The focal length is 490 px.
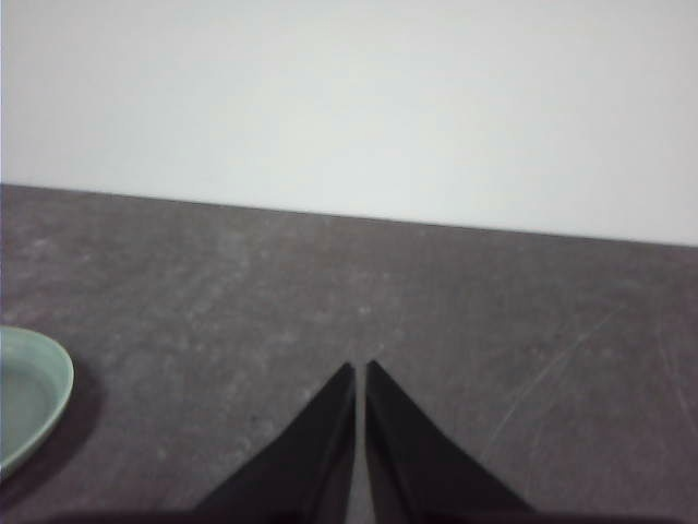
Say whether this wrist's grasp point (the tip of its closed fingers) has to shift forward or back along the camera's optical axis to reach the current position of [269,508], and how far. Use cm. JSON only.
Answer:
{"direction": "back", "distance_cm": 5.6}

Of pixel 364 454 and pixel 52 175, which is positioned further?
pixel 52 175

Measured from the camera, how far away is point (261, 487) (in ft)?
0.235

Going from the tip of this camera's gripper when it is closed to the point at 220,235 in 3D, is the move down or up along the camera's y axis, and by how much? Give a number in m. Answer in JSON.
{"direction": "up", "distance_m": 0.063}

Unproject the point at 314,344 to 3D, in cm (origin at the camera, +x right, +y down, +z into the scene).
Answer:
(-3.9, 7.5, 43.9)

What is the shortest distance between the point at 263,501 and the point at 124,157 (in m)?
0.781

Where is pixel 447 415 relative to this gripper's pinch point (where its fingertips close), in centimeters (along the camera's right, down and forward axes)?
(6.6, 8.5, 24.2)

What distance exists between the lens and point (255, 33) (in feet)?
2.129

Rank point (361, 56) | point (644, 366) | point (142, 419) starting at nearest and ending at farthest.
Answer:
point (142, 419) < point (644, 366) < point (361, 56)

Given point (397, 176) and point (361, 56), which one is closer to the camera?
point (361, 56)

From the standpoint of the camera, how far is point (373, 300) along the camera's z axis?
518 mm

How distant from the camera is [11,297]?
488 millimetres

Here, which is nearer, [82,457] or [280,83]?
[82,457]

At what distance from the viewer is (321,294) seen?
52.5cm

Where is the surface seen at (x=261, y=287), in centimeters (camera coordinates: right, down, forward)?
(-10.4, 2.9, 53.1)

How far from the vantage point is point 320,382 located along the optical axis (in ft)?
1.284

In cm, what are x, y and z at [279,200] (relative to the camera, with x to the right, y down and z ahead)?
(-11.8, -9.1, 74.5)

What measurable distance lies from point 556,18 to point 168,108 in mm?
529

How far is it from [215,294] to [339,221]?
265 mm

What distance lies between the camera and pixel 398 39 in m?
0.632

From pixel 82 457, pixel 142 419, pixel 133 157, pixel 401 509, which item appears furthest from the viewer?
pixel 133 157

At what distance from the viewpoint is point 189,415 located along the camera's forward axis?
350 mm

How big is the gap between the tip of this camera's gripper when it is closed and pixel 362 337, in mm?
333

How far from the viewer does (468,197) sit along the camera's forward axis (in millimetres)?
708

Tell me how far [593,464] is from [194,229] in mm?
541

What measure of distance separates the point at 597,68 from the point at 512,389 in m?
0.445

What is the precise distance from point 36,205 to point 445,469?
0.809 m
